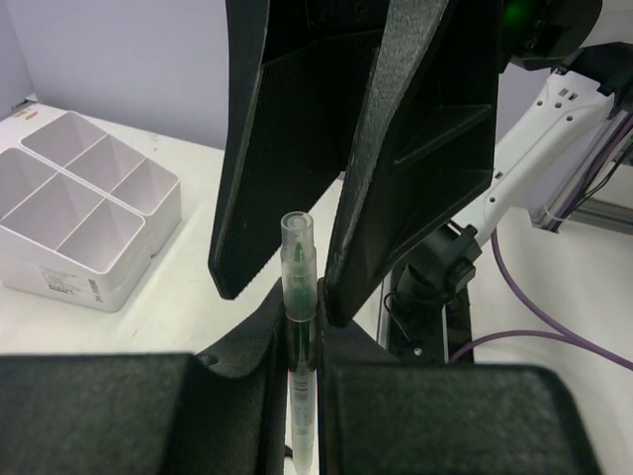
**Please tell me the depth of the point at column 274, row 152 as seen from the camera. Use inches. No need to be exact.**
I'd estimate 4 in.

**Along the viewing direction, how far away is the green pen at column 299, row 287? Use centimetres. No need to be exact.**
I'd say 11 cm.

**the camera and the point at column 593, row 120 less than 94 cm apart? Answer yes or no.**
yes

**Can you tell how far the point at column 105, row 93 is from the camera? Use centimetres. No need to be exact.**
74 cm or so.

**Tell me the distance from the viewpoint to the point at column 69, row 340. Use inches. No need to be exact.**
It's 16 in away.

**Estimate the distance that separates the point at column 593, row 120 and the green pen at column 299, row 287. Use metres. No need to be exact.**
Around 0.41 m.

